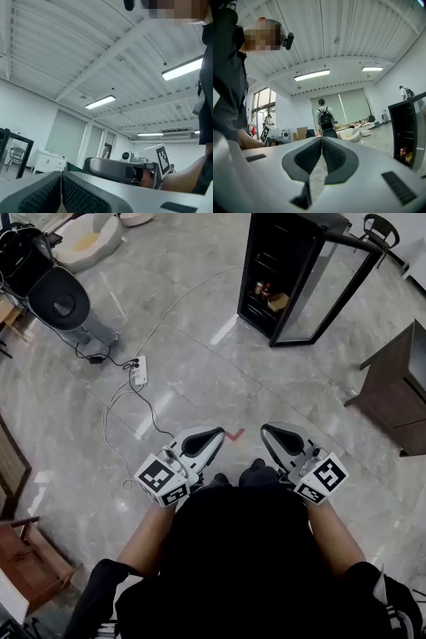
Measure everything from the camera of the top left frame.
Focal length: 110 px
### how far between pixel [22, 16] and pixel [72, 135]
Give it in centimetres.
403.9

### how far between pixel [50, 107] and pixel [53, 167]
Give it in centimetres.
213.9

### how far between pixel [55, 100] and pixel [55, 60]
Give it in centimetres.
181.0

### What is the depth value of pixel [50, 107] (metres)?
3.773

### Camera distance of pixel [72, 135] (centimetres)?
422.7

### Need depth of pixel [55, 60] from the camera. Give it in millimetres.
2301

